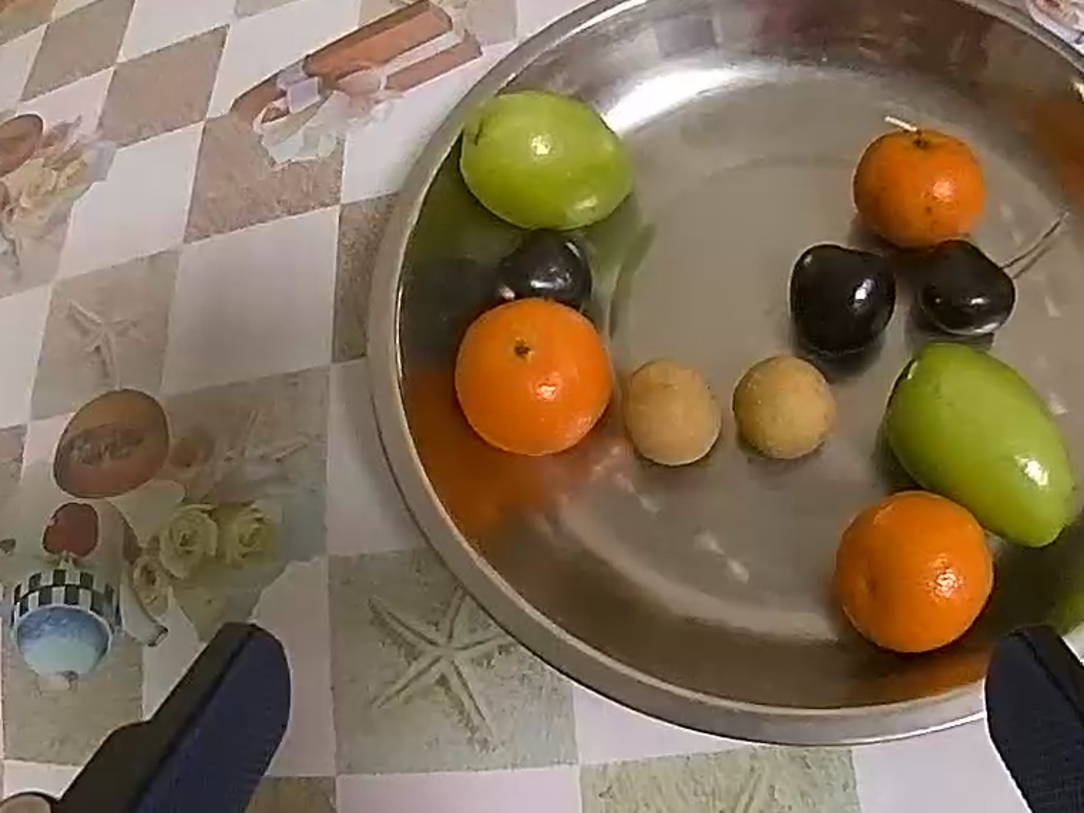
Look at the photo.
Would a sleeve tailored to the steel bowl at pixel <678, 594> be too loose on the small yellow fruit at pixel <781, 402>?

yes

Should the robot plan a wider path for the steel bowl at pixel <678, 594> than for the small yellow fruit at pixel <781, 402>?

yes

